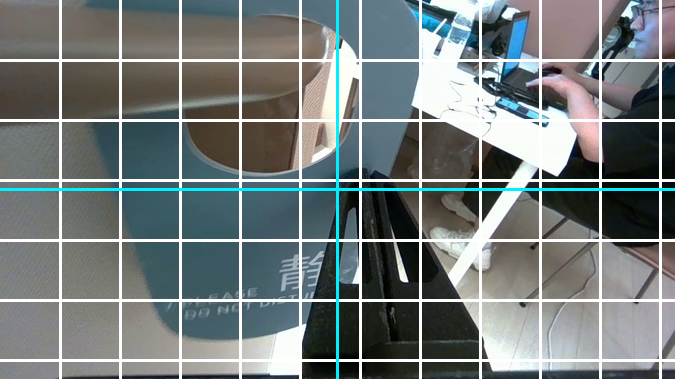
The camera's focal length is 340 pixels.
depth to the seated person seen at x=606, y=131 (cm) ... 82.3
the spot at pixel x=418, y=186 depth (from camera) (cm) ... 176.6
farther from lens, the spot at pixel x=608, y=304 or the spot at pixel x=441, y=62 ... spot at pixel x=608, y=304
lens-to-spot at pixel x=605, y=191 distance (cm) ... 93.6
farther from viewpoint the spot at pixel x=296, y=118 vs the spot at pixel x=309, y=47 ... spot at pixel x=296, y=118
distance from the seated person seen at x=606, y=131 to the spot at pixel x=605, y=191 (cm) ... 20.1
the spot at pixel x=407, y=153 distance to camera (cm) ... 198.0
